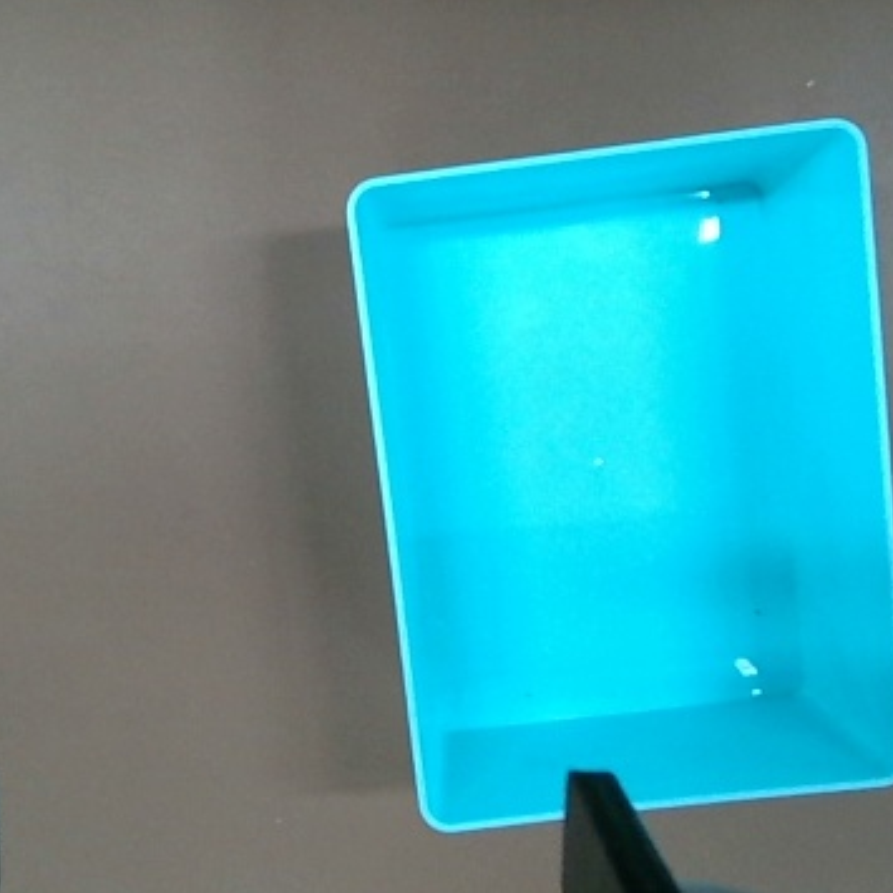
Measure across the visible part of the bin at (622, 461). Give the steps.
Actual span: about 31.8 cm
Edges: (603, 150), (676, 805)
Apparent span = sqrt((676 - 603)^2 + (805 - 150)^2) = 659 px
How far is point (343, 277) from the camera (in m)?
0.558
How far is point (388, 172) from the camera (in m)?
0.550
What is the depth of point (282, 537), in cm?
57.3
